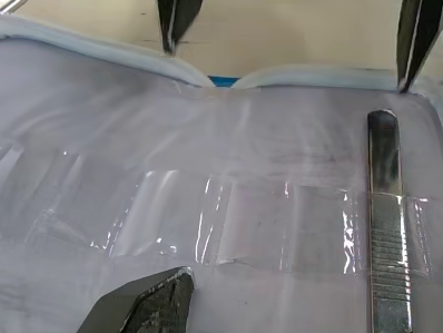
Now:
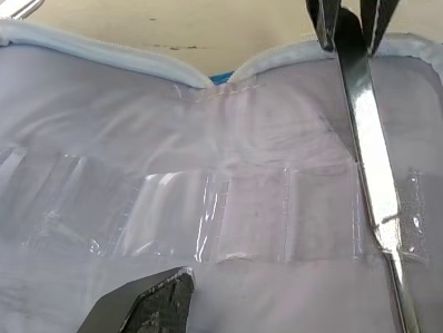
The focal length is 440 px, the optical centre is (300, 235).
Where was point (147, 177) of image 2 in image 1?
[147, 174]
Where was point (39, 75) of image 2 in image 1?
[31, 70]
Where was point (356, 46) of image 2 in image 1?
moved
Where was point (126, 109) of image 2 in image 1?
[120, 105]
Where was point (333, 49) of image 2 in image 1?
moved
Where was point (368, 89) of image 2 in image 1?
moved
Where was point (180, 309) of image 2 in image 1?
on the gripper
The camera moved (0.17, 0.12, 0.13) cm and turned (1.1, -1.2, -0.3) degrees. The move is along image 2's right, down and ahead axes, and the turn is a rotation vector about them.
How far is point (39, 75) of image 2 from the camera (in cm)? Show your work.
In image 1: (31, 70)
Lens distortion: too large to triangulate
Estimated depth ≈ 16.1 cm
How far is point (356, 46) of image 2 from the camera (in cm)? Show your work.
In image 1: it moved, so can't triangulate
Estimated depth ≈ 13.7 cm
